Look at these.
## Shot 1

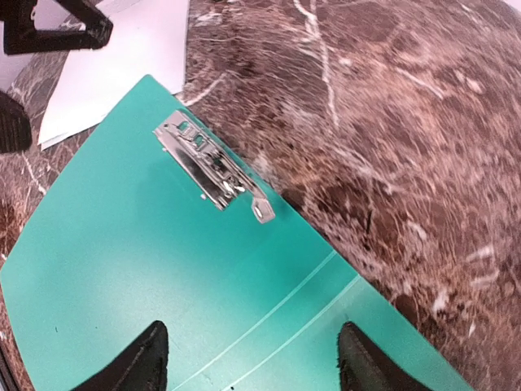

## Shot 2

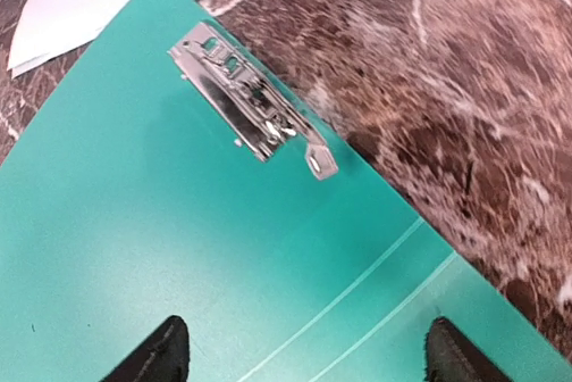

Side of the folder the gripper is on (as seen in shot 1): right
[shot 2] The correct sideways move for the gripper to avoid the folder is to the right.
